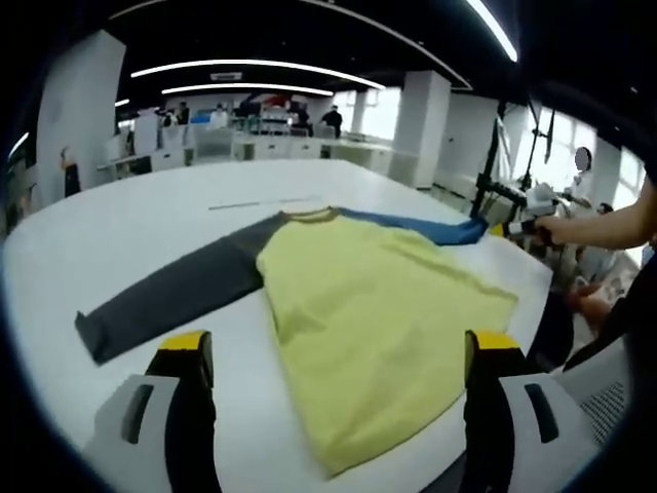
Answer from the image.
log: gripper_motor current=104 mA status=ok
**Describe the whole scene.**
A yellow top with one dark grey sleeve and one blue sleeve is spread out on a white table, with two gripper parts with yellow tips at the front. An arm reaches in from the right. Behind is a large room with a dark ceiling, bright strip lights and several people.

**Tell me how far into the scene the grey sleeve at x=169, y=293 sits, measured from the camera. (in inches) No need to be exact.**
8 inches

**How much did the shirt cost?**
The photo can't tell us what the shirt cost.

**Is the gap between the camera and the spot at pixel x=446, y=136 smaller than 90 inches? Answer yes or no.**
no

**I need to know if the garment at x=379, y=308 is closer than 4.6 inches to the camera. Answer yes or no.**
no

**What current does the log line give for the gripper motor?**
104 mA

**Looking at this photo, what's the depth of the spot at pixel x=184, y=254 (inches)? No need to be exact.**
11 inches

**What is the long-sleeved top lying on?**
It is lying on a large white table.

